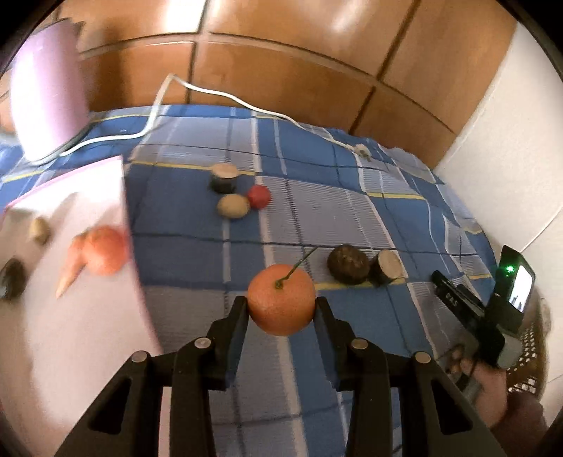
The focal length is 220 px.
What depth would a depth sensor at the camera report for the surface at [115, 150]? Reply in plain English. The surface at [115, 150] is at a depth of 221 mm.
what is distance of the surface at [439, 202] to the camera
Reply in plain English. The distance between the lens and the surface at [439, 202] is 435 mm.
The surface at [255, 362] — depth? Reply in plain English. The distance between the lens and the surface at [255, 362] is 143 mm.
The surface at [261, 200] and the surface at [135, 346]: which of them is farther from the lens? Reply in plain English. Measured from the camera, the farther of the surface at [261, 200] and the surface at [135, 346] is the surface at [261, 200].
